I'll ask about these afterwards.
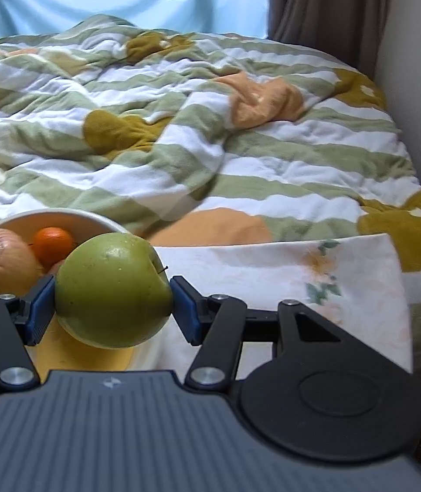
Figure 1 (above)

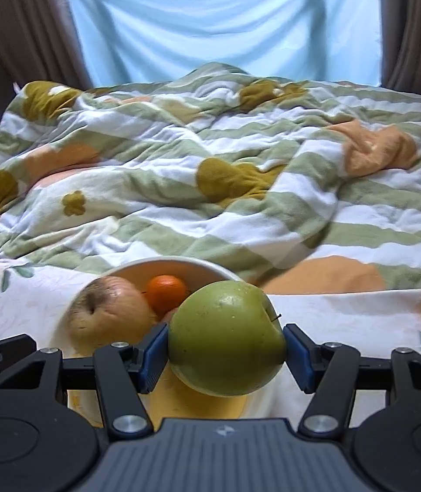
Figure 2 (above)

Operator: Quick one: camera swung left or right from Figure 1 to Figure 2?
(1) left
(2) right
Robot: 1
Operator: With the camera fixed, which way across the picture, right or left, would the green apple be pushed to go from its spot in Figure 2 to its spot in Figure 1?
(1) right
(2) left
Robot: 2
